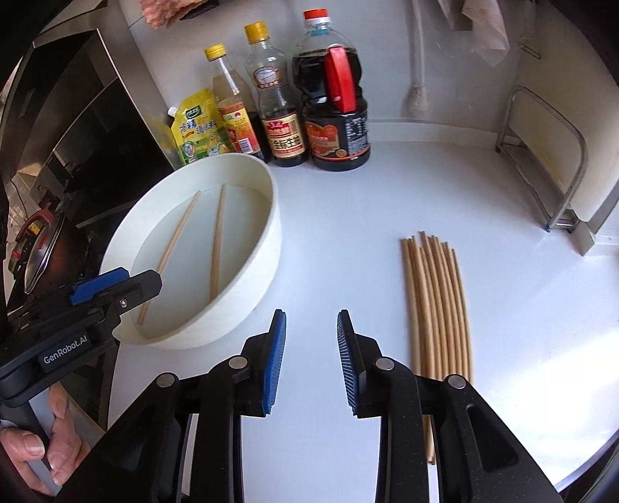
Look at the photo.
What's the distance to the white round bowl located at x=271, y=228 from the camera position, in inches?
It's about 8.5 inches away.
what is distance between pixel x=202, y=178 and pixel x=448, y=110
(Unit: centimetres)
Straight line: 45.1 centimetres.
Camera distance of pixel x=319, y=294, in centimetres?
Its depth is about 25.6 centimetres.
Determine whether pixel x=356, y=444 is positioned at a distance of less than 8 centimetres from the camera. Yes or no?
no
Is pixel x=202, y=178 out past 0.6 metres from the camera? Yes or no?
no
